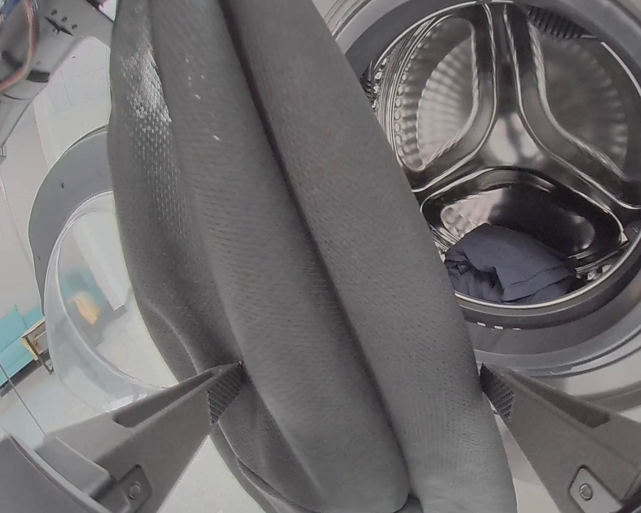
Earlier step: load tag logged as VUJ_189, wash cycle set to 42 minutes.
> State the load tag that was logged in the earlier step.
The load tag logged was VUJ_189.
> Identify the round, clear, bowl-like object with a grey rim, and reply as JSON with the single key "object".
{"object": "laundry machine door"}
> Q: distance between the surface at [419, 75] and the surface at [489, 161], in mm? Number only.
201
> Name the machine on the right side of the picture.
It is a front-loading washing machine or dryer with its door open.
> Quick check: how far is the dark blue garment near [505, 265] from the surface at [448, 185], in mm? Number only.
225
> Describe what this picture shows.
A gripper's two jaws are at a large piece of grey fabric in front of an open laundry machine, with a dark blue cloth item lying in its metal drum.
